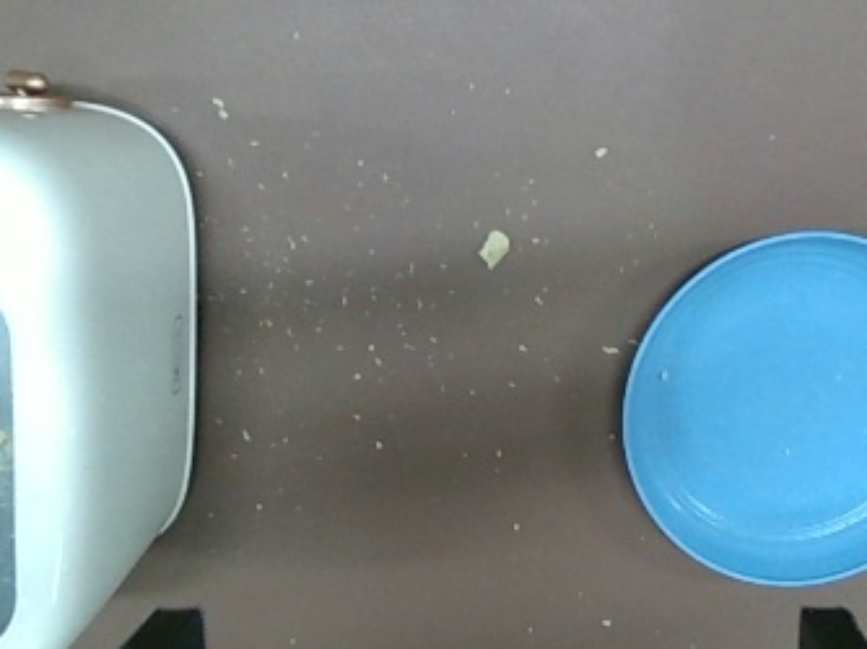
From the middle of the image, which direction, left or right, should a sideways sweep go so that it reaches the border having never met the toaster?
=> right
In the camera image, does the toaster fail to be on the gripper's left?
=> no
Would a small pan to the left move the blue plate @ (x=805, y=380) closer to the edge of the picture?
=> yes
